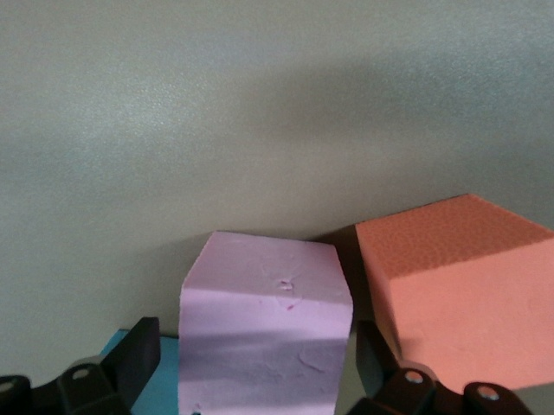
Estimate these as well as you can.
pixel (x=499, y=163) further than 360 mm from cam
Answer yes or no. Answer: No
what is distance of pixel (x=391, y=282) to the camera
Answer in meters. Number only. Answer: 0.118
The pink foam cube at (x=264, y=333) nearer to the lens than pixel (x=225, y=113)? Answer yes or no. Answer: Yes
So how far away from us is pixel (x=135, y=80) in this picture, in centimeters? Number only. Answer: 15.6
